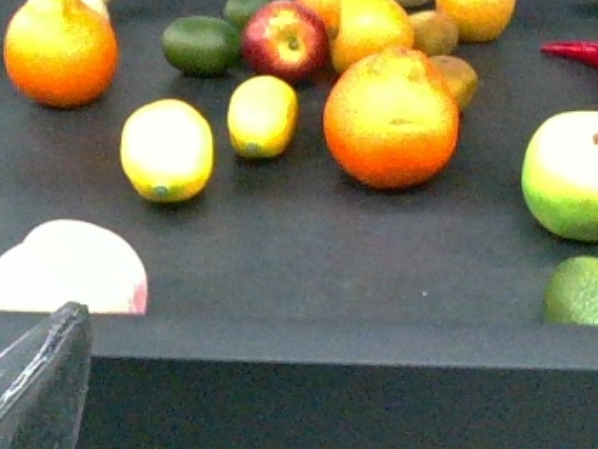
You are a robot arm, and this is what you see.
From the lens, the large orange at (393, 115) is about 479 millimetres away.
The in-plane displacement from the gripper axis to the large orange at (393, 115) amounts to 48 millimetres to the right and 135 millimetres down.
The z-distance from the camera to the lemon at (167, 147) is 476 millimetres.
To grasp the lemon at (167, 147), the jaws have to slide left.
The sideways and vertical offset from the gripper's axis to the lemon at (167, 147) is 107 millimetres to the left and 152 millimetres down.
